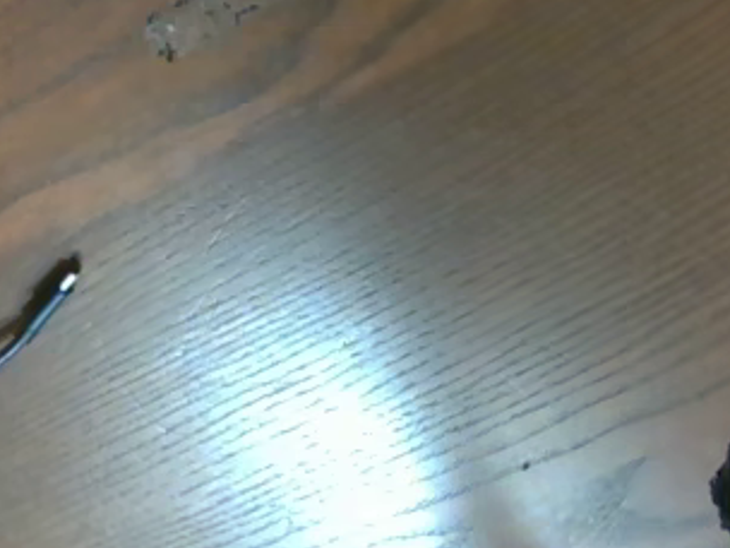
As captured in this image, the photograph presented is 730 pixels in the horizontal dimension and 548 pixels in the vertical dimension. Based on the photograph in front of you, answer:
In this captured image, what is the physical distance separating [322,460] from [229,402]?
44mm

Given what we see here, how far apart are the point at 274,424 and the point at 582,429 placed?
0.119 metres

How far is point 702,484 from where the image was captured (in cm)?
32.5

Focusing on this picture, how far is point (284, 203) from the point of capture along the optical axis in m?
0.269

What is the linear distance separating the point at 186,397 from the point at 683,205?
0.193 m

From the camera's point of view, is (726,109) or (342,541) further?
(342,541)

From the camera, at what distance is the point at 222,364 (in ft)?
0.947

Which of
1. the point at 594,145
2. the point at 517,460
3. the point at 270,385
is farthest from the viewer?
the point at 517,460

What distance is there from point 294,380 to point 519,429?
89mm

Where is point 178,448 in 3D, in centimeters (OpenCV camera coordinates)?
(-7.2, 6.7, 30.0)

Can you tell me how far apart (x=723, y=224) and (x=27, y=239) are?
247 mm

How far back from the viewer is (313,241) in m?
0.275

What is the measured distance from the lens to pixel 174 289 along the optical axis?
0.907ft

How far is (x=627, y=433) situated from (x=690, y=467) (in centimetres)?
3.1

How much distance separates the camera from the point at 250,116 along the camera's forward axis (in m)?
0.257

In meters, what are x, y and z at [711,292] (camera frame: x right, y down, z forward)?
(0.127, 0.006, 0.295)

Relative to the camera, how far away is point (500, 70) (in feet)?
0.850

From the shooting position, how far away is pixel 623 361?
0.302m

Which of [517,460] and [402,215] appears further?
[517,460]

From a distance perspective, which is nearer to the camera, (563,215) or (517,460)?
(563,215)

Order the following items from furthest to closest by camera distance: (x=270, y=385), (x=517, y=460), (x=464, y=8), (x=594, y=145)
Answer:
(x=517, y=460)
(x=270, y=385)
(x=594, y=145)
(x=464, y=8)

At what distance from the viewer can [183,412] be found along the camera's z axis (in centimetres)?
29.4

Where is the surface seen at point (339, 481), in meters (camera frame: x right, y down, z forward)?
(-0.010, 0.081, 0.311)
